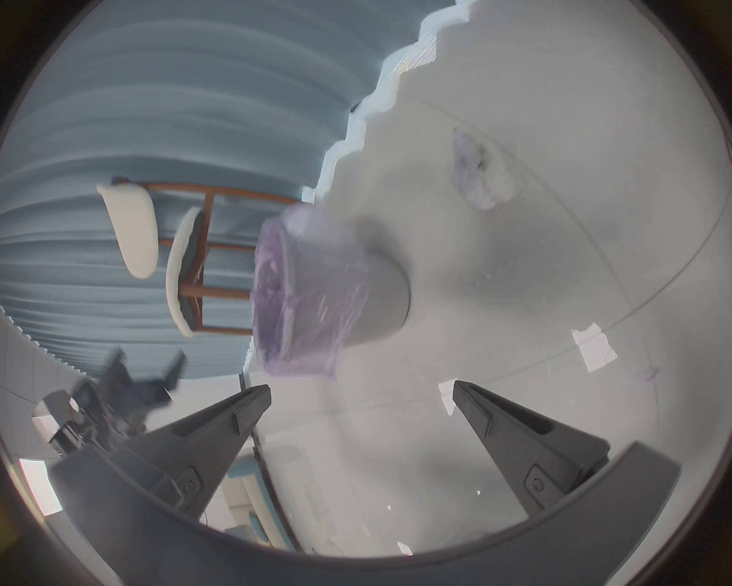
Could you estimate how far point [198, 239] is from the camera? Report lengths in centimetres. Roughly 51.4 centimetres from the viewpoint.
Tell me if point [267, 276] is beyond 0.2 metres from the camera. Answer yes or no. Yes.
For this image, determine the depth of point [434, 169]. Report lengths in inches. The depth is 12.9 inches.
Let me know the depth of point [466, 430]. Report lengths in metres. Somewhere near 0.268 metres.
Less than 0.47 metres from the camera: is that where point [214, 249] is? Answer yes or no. No.
